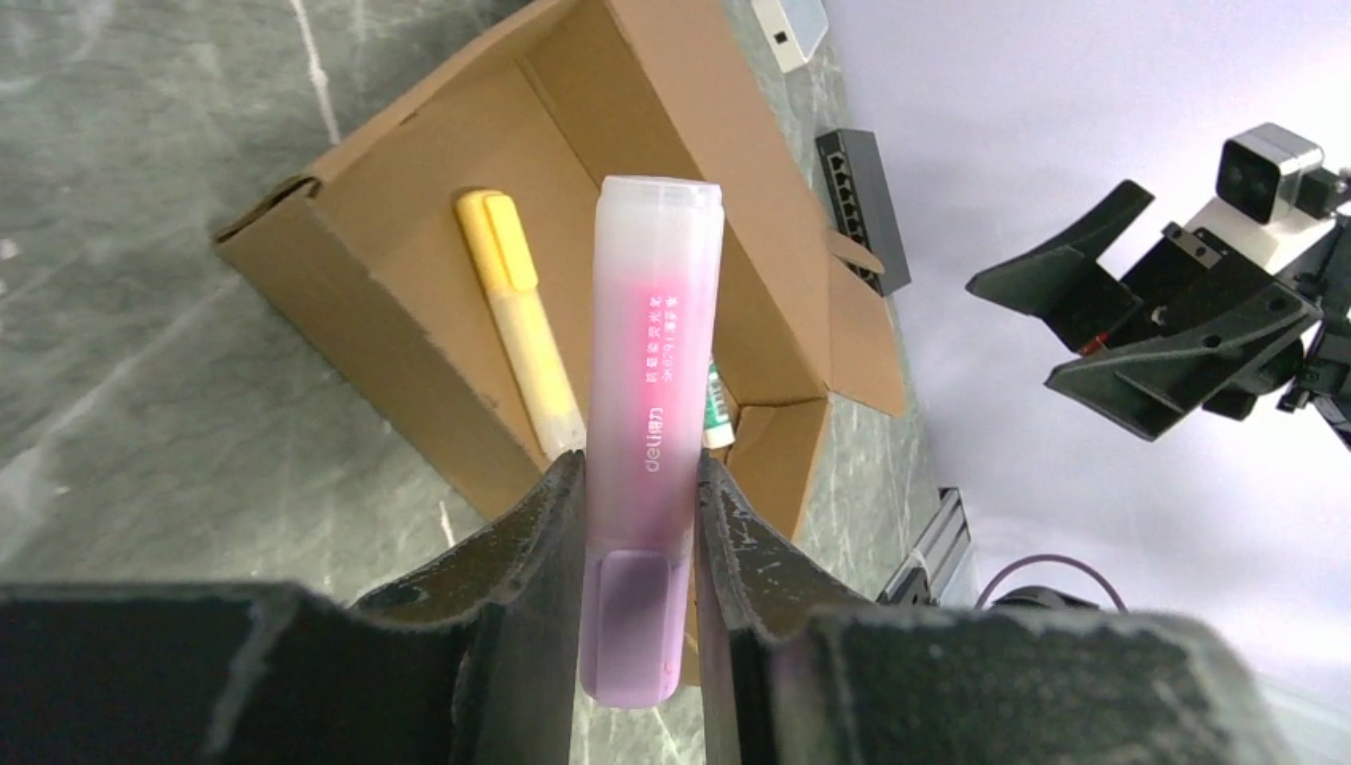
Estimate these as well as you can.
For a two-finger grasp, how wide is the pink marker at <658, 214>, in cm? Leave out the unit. 2
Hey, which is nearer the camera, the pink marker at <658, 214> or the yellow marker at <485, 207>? pink marker
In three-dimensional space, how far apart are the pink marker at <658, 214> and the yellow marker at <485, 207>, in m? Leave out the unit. 0.18
